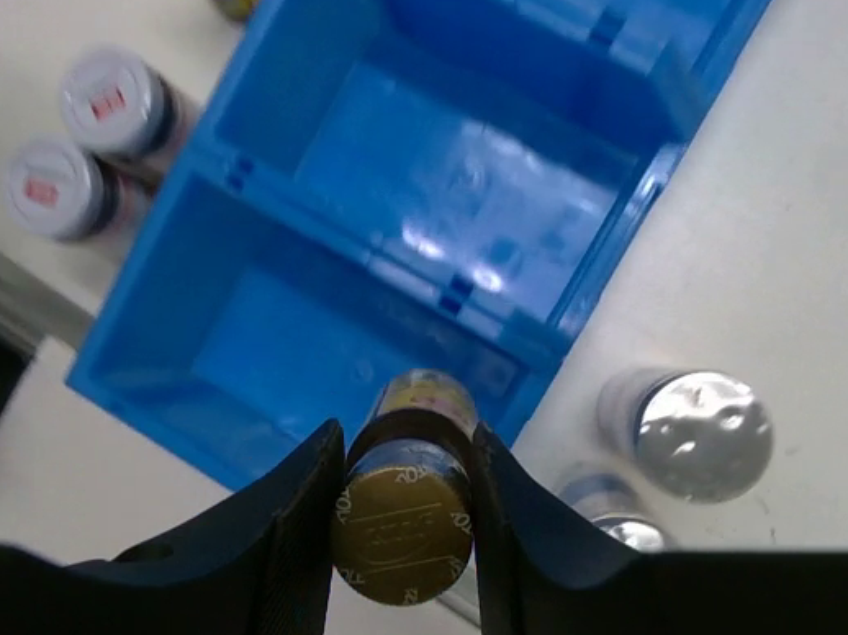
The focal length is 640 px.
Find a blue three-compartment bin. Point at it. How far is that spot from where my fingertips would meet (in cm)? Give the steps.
Where the fingertips would meet: pixel (408, 436), depth ≈ 14.9 cm
Blue three-compartment bin: pixel (429, 157), depth ≈ 43.7 cm
Forward = object depth - fingertip depth = 43.7 - 14.9 = 28.8 cm
Right of the fingertips ≈ 0.2 cm
Down from the fingertips ≈ -15.8 cm
Distance = √(forward² + right² + down²) = √(28.8² + 0.2² + (-15.8)²) = 32.8 cm
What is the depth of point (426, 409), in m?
0.149
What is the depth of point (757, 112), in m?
0.407
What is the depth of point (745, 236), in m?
0.410
